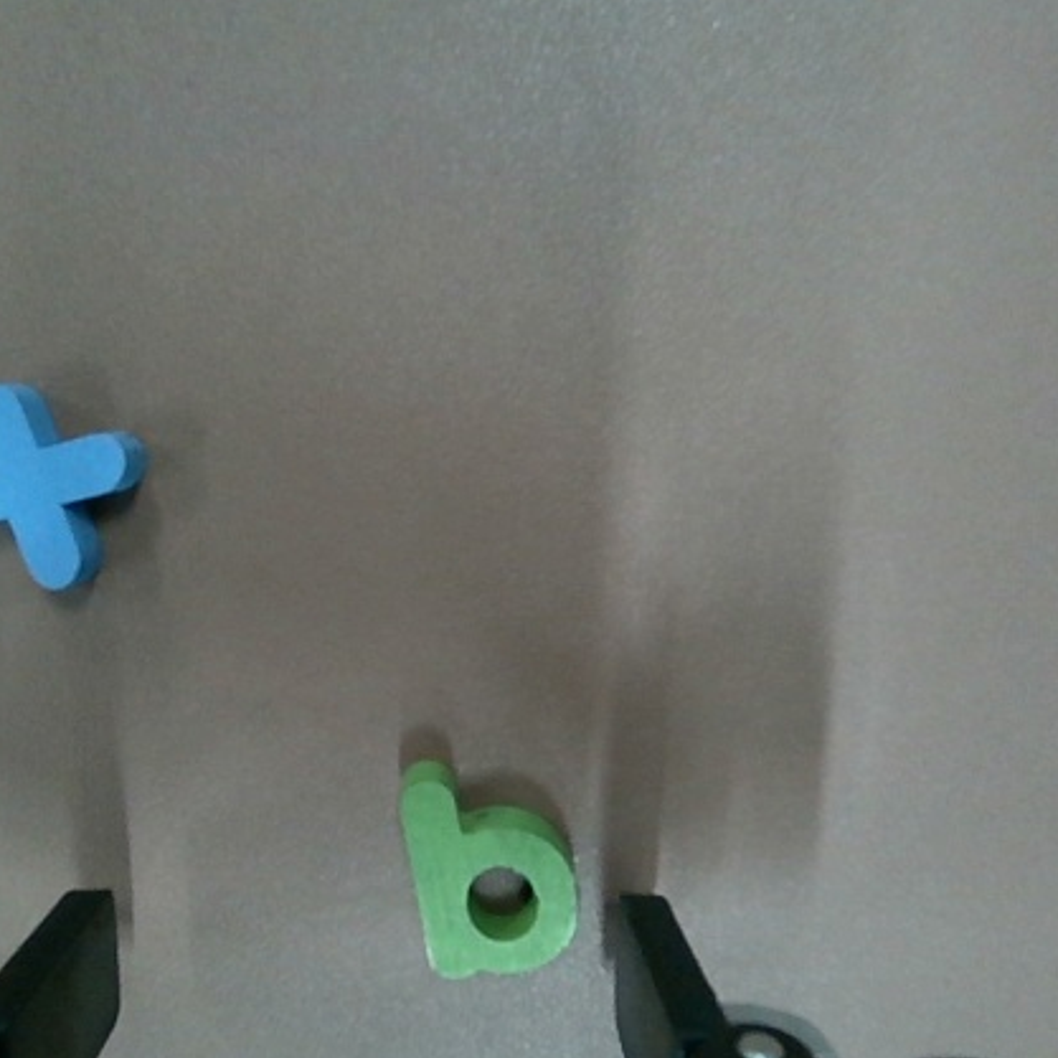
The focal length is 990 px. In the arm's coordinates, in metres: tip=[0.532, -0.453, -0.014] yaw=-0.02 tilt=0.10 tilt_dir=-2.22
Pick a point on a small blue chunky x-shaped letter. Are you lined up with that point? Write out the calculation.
Small blue chunky x-shaped letter: pixel (31, 478)
Going straight down, the gripper lands at: (365, 963)
Offset right in the image ≈ -0.044 m
Offset up in the image ≈ 0.082 m
Image right, in the arm's axes = (cos(yaw), sin(yaw)) = (cos(-0.02), sin(-0.02)) = (1.000, -0.020)
Image up, in the arm's axes = (-sin(yaw), cos(yaw)) = (0.020, 1.000)
Move = offset right * image right + offset up * image up = -0.044 * (1.000, -0.020) + 0.082 * (0.020, 1.000) = (-0.042, 0.083) m
New position = tip + move = (0.532, -0.453) + (-0.042, 0.083) = (0.490, -0.370) m
Distance to move = sqrt((-0.042)^2 + 0.083^2) = 0.093 m
Lined up (within 0.02 m)? 0.093 >= 0.02, so no
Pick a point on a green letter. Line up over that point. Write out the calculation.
Green letter: pixel (455, 846)
Going straight down, the gripper lands at: (365, 963)
Offset right in the image ≈ 0.015 m
Offset up in the image ≈ 0.027 m
Image right, in the arm's axes = (cos(yaw), sin(yaw)) = (cos(-0.02), sin(-0.02)) = (1.000, -0.020)
Image up, in the arm's axes = (-sin(yaw), cos(yaw)) = (0.020, 1.000)
Move = offset right * image right + offset up * image up = 0.015 * (1.000, -0.020) + 0.027 * (0.020, 1.000) = (0.016, 0.027) m
New position = tip + move = (0.532, -0.453) + (0.016, 0.027) = (0.548, -0.426) m
Distance to move = sqrt(0.016^2 + 0.027^2) = 0.031 m
Lined up before moving (within 0.02 m)? 0.031 >= 0.02, so no
